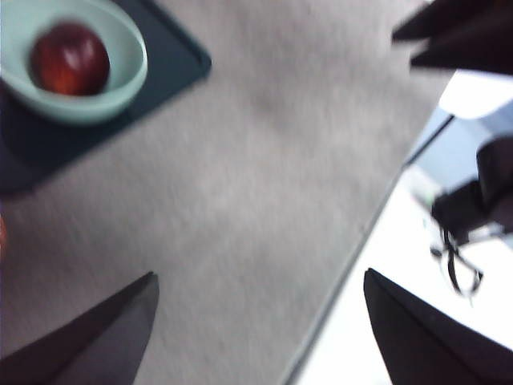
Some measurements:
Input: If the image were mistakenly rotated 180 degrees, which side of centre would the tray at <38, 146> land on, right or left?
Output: right
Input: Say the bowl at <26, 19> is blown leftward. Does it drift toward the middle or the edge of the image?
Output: the edge
